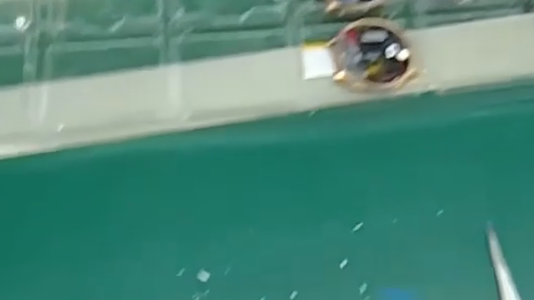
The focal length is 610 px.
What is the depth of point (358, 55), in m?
0.338
